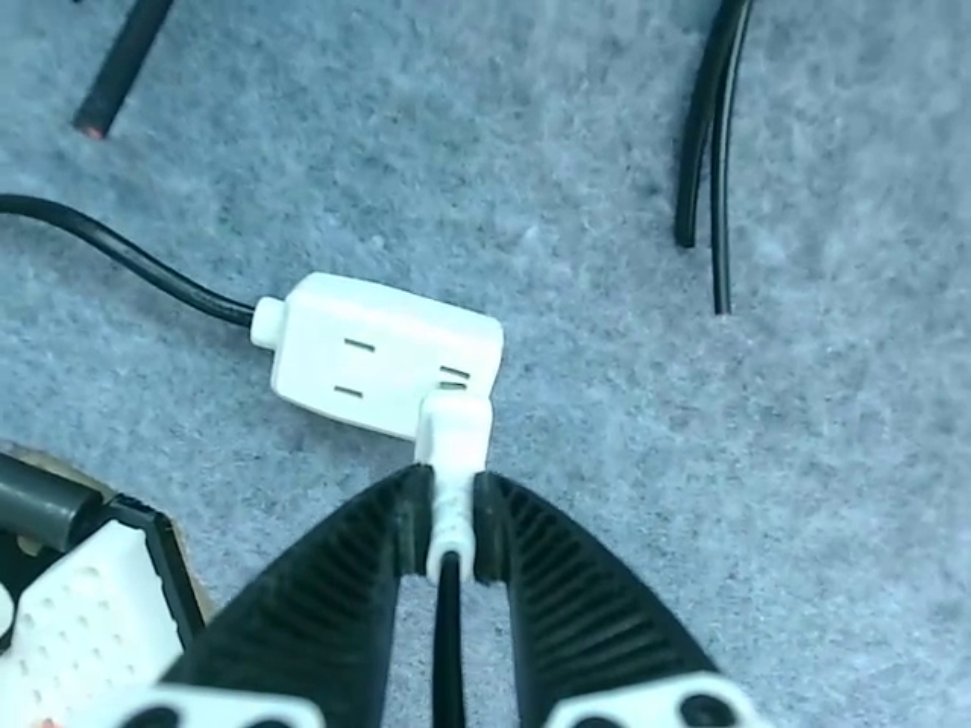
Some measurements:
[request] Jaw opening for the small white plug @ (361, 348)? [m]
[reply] 0.03 m
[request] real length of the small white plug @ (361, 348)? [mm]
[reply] 58 mm
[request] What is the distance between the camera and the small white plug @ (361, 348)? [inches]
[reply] 6 in
